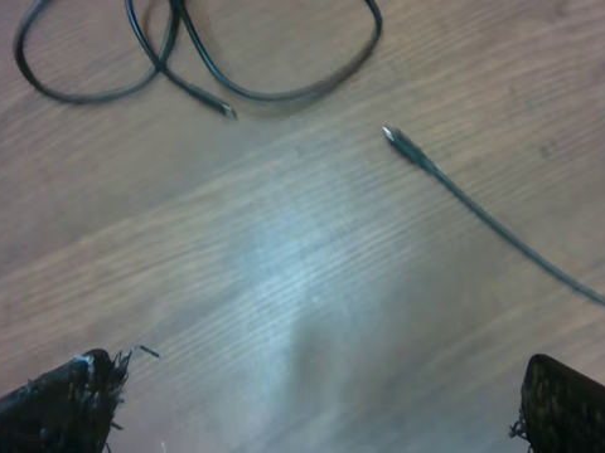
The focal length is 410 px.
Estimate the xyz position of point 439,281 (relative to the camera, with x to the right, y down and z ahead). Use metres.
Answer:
(0.085, 0.034, 0.248)

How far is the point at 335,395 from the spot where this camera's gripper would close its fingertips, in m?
0.16

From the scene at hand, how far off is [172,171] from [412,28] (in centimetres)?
19.3

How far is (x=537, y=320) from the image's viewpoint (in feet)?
0.78

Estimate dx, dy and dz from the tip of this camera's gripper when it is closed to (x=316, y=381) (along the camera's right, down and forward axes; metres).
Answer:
(0.004, 0.059, 0.151)

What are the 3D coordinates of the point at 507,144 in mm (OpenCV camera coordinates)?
(134, -54, 258)

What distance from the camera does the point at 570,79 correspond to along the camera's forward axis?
261mm

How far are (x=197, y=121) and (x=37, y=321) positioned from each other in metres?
0.17

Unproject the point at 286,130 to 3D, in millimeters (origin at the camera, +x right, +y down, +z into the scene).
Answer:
(-10, -65, 276)

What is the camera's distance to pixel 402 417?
23.7cm

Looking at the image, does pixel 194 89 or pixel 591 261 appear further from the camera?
pixel 194 89

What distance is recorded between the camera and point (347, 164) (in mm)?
268

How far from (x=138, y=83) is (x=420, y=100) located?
7.78 inches

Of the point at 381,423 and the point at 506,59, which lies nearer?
the point at 381,423

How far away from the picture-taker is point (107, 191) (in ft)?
0.93

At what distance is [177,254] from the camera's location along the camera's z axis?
270mm

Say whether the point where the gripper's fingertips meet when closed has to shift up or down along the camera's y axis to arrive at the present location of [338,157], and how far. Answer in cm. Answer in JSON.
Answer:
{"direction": "up", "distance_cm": 8.0}

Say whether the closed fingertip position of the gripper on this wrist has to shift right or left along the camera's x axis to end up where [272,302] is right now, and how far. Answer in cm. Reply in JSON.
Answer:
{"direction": "left", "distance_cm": 2.4}

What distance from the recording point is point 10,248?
0.28 metres

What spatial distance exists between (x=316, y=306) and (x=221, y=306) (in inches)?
2.38

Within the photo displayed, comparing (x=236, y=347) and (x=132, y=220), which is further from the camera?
(x=132, y=220)

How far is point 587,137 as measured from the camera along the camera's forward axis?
0.25 meters

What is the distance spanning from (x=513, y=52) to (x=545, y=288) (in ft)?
0.52

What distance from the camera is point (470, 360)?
238 millimetres

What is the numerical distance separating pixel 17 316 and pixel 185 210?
129 millimetres
